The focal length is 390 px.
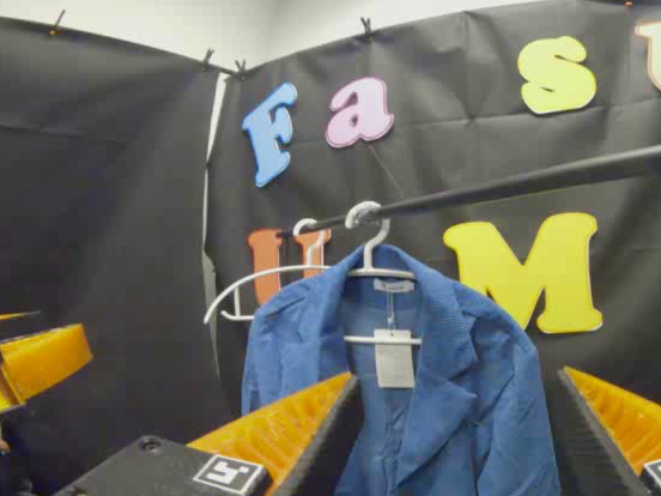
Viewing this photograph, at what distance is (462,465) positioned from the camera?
1.292 ft

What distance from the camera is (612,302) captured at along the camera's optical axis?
65.2 cm

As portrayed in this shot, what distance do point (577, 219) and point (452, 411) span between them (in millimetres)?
576

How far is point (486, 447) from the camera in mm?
394

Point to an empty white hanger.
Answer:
(236,284)

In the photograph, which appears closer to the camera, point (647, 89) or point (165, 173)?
point (647, 89)

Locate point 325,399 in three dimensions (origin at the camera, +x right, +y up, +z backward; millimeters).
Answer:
(-6, -67, -141)

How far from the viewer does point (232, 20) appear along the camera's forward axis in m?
1.67

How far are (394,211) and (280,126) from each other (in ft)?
2.82

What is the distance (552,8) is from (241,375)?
1567mm

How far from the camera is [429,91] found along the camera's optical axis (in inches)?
36.07

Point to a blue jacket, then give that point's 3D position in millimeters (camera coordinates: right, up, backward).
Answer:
(422, 421), at (96, -243, -418)

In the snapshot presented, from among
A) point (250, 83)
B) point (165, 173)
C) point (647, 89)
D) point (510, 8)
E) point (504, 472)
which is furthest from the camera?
point (250, 83)

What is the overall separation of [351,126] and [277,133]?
0.26 metres

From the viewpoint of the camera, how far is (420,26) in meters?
0.94

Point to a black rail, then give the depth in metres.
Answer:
(619,167), 0.176 metres

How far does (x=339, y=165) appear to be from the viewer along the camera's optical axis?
3.400 feet

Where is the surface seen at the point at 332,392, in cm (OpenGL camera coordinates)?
(-0.3, -6.6, -14.7)

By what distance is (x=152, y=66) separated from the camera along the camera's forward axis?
3.279 ft

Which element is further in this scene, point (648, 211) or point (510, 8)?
point (510, 8)
